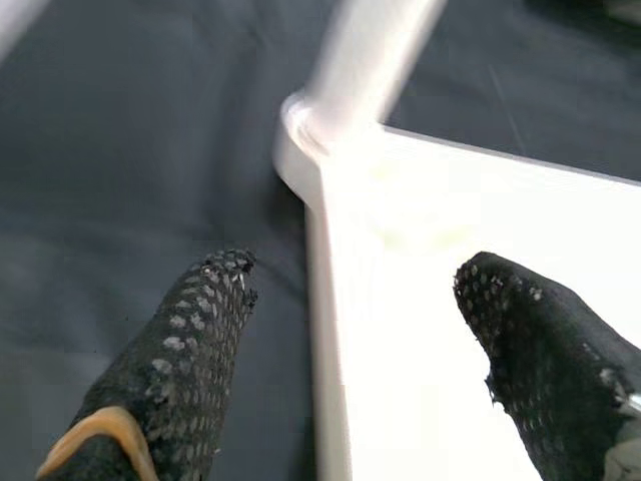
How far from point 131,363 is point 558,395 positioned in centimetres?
6.6

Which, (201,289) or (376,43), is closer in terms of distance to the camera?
(201,289)

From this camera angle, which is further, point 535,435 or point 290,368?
point 290,368

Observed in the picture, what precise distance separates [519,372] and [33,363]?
0.545 ft

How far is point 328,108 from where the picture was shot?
19.7 cm

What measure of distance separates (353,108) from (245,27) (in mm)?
158

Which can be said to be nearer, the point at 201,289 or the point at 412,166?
the point at 201,289

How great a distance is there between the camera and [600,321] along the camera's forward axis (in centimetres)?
6.7

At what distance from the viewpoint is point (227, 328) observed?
80 millimetres

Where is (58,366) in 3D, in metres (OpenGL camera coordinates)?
(-0.101, -0.050, -0.154)

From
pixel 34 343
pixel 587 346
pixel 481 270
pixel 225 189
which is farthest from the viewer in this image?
pixel 225 189

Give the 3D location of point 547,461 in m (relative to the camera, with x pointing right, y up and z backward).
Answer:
(0.037, -0.037, -0.066)

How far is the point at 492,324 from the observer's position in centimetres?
8.4

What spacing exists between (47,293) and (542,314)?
0.588ft

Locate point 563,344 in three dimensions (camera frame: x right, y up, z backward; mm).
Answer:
(38, -17, -64)

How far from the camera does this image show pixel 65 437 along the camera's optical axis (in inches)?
2.15

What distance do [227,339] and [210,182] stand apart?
0.154 m

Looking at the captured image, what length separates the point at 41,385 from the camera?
0.149m

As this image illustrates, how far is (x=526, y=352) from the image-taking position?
0.072m

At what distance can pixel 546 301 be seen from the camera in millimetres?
71

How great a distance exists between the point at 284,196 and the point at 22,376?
0.462 feet

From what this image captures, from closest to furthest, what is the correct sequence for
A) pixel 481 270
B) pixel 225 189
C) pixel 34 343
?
pixel 481 270
pixel 34 343
pixel 225 189

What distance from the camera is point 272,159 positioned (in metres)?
0.240
